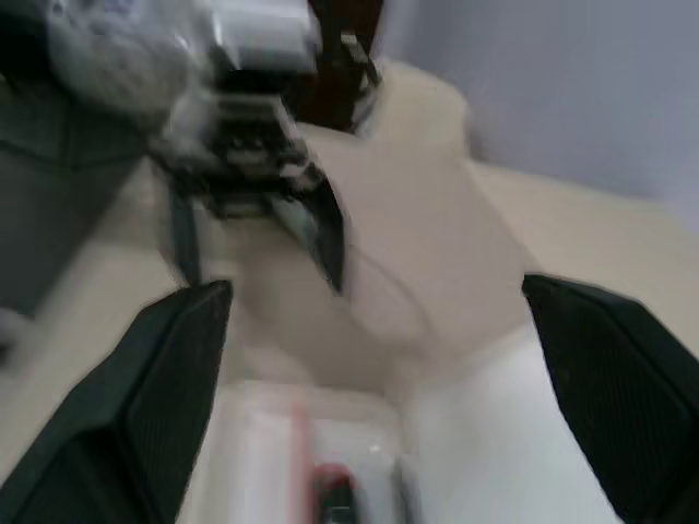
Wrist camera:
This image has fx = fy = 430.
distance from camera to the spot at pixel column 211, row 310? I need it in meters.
The camera is 0.089 m from the spot at pixel column 211, row 310.

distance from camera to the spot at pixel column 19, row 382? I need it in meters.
The camera is 0.198 m from the spot at pixel column 19, row 382.

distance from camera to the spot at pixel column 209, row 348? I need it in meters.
The camera is 0.087 m from the spot at pixel column 209, row 348.

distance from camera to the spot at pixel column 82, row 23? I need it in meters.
The camera is 0.211 m from the spot at pixel column 82, row 23.

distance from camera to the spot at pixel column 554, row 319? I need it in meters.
The camera is 0.088 m from the spot at pixel column 554, row 319.

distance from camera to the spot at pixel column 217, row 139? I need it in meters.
The camera is 0.191 m from the spot at pixel column 217, row 139.

